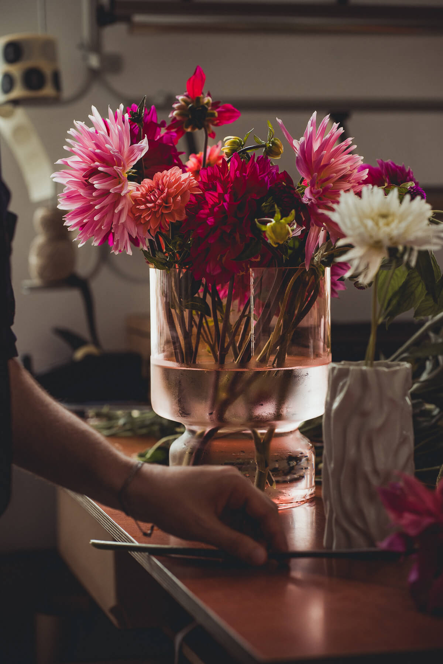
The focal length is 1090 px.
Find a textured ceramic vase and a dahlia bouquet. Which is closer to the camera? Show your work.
Textured ceramic vase: at (363, 448), depth ≈ 103.9 cm
Dahlia bouquet: at (206, 196), depth ≈ 115.1 cm
Compare the depths: 103.9 < 115.1
Answer: textured ceramic vase
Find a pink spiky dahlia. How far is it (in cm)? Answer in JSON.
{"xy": [325, 176], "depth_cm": 115.1}
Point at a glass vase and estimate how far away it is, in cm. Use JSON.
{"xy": [244, 370], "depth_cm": 119.5}
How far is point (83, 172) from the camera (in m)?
1.183
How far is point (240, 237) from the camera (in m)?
1.153
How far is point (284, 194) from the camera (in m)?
1.161
